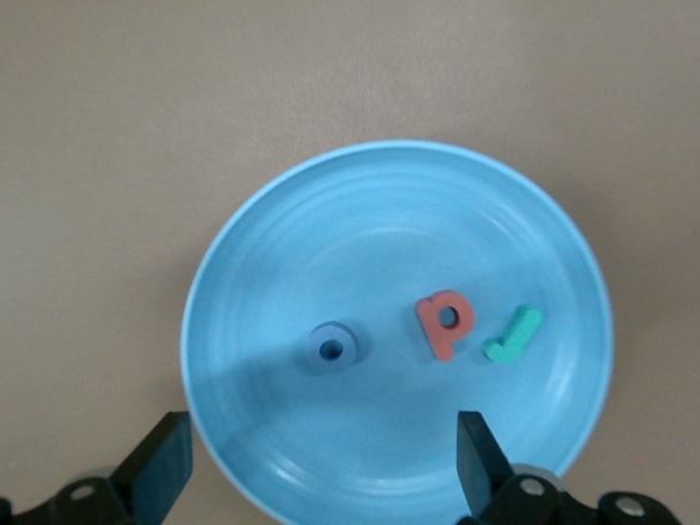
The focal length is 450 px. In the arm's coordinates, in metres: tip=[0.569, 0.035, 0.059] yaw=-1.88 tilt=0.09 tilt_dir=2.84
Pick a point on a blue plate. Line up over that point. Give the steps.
Blue plate: pixel (372, 227)
Going straight down, the gripper lands at: (332, 358)
Offset right in the picture ≈ 0.020 m
Offset up in the picture ≈ 0.063 m
Picture right, in the arm's axes = (cos(yaw), sin(yaw)) = (cos(-1.88), sin(-1.88)) = (-0.304, -0.953)
Picture up, in the arm's axes = (-sin(yaw), cos(yaw)) = (0.953, -0.304)
Move = offset right · picture right + offset up · picture up = 0.020 · (-0.304, -0.953) + 0.063 · (0.953, -0.304) = (0.054, -0.038) m
Target = tip + move = (0.569, 0.035) + (0.054, -0.038) = (0.623, -0.003) m
Length of the move = √(0.054² + (-0.038)²) = 0.066 m
Already lined up (within 0.02 m)? 0.066 ≥ 0.02, so no
